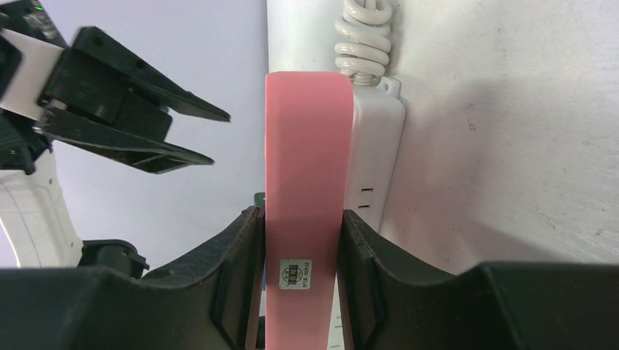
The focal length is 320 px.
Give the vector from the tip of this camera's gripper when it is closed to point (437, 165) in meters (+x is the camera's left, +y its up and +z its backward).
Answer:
(-0.066, 0.023, -0.004)

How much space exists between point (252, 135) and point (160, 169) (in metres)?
0.529

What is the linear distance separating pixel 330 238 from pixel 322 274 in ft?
0.058

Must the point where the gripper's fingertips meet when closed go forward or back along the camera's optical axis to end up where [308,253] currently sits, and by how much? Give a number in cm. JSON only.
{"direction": "back", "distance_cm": 2.2}

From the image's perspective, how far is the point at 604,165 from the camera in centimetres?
8.4

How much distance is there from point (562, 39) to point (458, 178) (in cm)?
6.3

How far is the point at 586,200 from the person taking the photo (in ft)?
0.292

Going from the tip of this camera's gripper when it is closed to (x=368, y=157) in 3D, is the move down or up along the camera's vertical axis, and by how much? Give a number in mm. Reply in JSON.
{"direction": "up", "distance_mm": 28}

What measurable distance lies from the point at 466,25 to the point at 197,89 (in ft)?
2.363

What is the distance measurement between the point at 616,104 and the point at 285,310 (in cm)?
13.1

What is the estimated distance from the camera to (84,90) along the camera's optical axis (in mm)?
248

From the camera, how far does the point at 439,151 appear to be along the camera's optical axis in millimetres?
151

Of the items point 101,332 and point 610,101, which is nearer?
point 101,332

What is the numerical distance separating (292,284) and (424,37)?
135 millimetres

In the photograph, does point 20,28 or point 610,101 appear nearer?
point 610,101

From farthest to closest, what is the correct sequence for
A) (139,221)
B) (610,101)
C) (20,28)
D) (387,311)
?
(139,221) → (20,28) → (610,101) → (387,311)

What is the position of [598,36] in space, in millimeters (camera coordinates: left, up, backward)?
(-78, 37, -84)

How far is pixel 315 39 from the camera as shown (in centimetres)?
35.1

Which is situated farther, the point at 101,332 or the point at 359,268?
the point at 359,268

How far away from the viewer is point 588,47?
0.283 ft

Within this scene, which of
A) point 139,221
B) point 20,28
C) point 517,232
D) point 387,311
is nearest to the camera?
point 387,311

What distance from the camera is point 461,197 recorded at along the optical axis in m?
0.139

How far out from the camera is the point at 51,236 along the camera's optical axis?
387 millimetres

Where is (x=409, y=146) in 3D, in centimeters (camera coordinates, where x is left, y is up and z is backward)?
(-5.8, 1.5, -17.7)

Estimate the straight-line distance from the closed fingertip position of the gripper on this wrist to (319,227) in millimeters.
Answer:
28

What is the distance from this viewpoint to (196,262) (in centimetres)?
8.1

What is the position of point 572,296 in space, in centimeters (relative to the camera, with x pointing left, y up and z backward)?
(-2.7, -1.2, -3.2)
